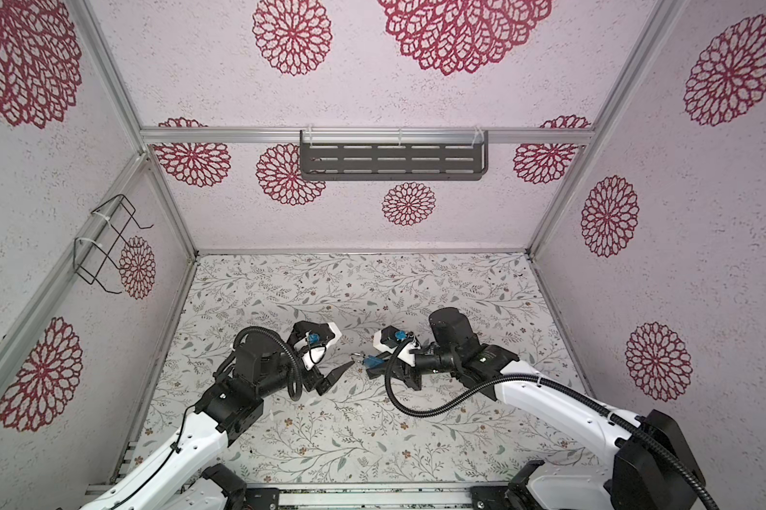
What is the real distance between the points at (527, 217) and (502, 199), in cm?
12.6
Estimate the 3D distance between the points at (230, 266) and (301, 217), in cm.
28.9
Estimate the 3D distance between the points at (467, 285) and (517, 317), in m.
0.174
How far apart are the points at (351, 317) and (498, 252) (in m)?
0.577
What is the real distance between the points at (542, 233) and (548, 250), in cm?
6.6
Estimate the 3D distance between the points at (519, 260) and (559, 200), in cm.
22.1
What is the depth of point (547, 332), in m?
1.038
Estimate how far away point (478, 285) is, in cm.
115.4
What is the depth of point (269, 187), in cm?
108.6
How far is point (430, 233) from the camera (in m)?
1.238
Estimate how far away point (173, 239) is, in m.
1.178
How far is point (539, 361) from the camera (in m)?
0.984
